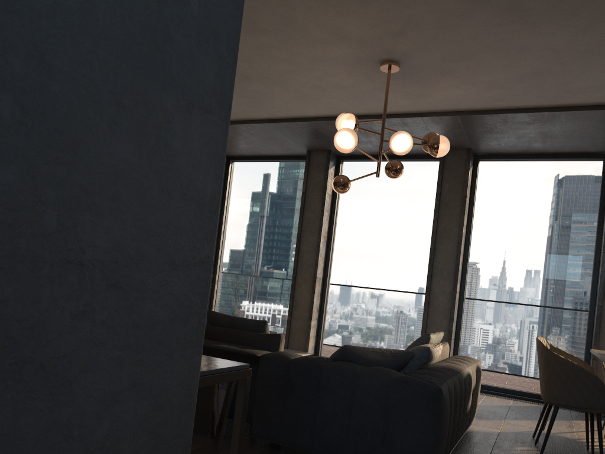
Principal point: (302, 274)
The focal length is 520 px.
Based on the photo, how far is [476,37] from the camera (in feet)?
13.0

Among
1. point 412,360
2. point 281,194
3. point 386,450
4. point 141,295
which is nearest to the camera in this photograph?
point 141,295

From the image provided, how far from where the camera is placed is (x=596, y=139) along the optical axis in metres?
5.71

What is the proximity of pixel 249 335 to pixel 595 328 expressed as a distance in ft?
14.1

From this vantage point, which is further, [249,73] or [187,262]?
[249,73]

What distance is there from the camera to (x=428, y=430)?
108 inches

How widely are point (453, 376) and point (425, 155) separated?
4465mm

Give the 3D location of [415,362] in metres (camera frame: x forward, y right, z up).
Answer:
(3.35, 0.73, -0.56)

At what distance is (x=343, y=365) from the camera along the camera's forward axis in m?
3.04

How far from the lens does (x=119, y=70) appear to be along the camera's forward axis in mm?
614

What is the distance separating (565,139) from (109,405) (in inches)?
248

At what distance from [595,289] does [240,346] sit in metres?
4.63

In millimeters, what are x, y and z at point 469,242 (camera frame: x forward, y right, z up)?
(6712, 2155, 414)

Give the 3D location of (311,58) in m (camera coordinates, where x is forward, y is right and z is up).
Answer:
(4.65, 0.08, 1.92)

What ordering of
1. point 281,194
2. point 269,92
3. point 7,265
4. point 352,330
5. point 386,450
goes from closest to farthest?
1. point 7,265
2. point 386,450
3. point 269,92
4. point 352,330
5. point 281,194

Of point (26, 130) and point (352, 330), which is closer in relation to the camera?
point (26, 130)

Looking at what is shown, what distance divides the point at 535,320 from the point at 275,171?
425 cm

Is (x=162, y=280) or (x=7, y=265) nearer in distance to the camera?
(x=7, y=265)

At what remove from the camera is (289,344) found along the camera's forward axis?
743cm

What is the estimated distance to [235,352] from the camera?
130 inches

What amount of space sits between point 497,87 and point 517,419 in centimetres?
314

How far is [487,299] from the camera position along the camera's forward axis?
260 inches

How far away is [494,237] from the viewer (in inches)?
261
